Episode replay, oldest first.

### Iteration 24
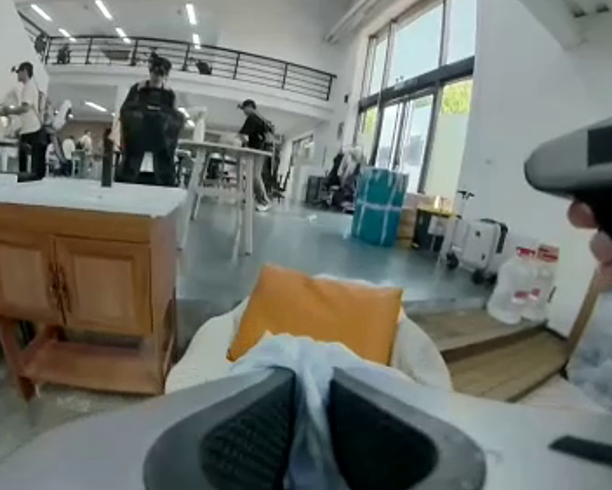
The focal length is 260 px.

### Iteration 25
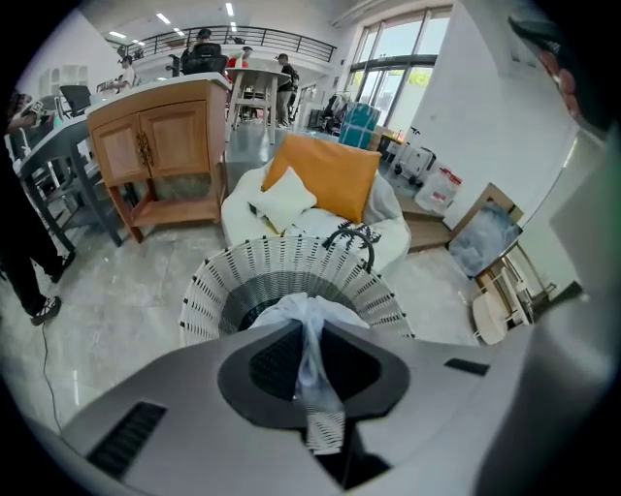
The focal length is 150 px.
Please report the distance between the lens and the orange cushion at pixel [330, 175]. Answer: 0.64 metres
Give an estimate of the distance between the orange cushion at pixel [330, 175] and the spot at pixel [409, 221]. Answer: 1.21 metres
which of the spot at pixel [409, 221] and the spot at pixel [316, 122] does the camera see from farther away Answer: The spot at pixel [316, 122]
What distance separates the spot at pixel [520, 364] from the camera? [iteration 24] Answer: 1.27 metres
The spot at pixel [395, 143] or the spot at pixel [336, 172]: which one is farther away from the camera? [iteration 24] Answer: The spot at pixel [336, 172]
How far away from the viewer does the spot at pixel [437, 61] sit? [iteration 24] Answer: 3.60 metres
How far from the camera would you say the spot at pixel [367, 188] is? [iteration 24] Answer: 3.09 metres
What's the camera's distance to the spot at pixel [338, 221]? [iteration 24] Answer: 4.49 metres
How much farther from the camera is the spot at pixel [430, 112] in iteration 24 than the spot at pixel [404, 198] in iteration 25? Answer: 2.25 metres
